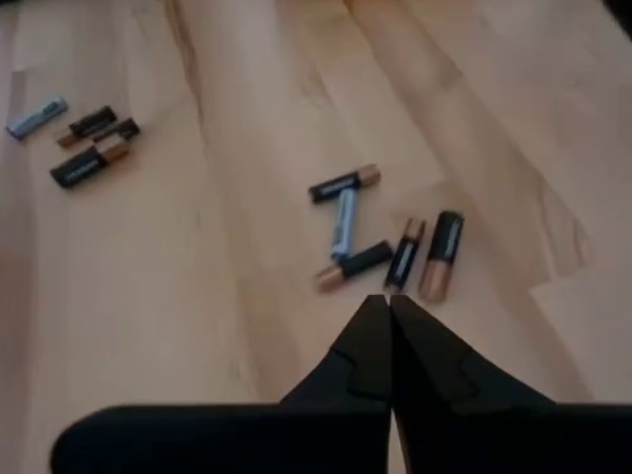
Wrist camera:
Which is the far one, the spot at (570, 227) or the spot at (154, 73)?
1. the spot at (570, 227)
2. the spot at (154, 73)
2
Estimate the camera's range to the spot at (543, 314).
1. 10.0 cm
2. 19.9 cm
2
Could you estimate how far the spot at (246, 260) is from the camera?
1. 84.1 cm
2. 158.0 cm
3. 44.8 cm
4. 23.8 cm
4
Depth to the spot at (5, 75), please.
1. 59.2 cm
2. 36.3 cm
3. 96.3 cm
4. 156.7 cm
2
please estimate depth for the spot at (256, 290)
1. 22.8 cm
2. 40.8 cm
1
